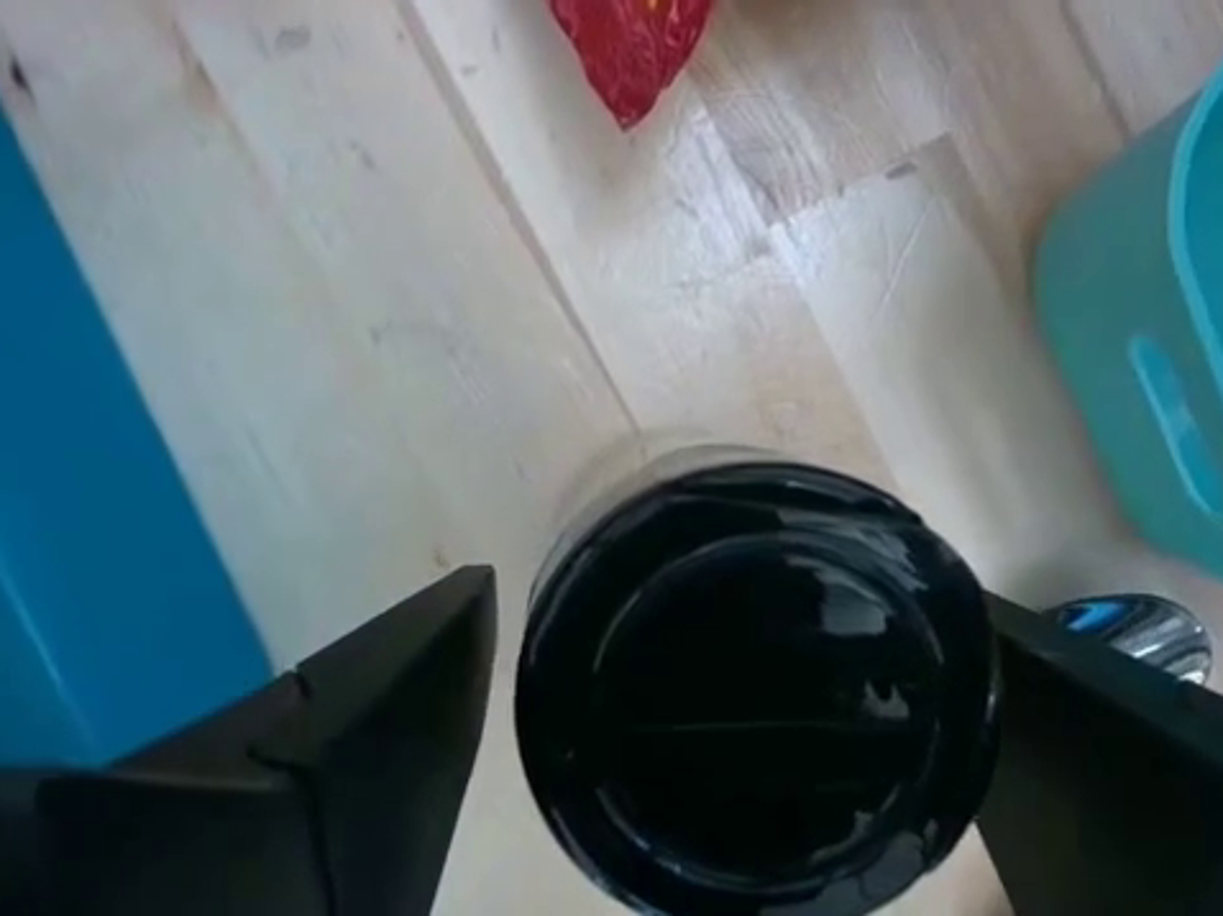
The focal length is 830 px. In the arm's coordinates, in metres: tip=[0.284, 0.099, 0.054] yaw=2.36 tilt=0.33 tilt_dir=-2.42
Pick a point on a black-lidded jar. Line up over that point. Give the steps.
Black-lidded jar: at (761, 681)
Going straight down, the gripper lands at: (713, 604)
Error right in the image ≈ 0.000 m
Error up in the image ≈ 0.000 m
Image right, in the arm's axes = (cos(yaw), sin(yaw)) = (cos(2.36), sin(2.36)) = (-0.710, 0.704)
Image up, in the arm's axes = (-sin(yaw), cos(yaw)) = (-0.704, -0.710)
Move = error right × image right + error up × image up = 0.000 × (-0.710, 0.704) + 0.000 × (-0.704, -0.710) = (0.000, 0.000) m
New position = tip + move = (0.284, 0.099) + (0.000, 0.000) = (0.284, 0.099) m
Distance to move = √(0.000² + 0.000²) = 0.000 m
Lined up already (within 0.02 m)? 0.000 < 0.02, so yes
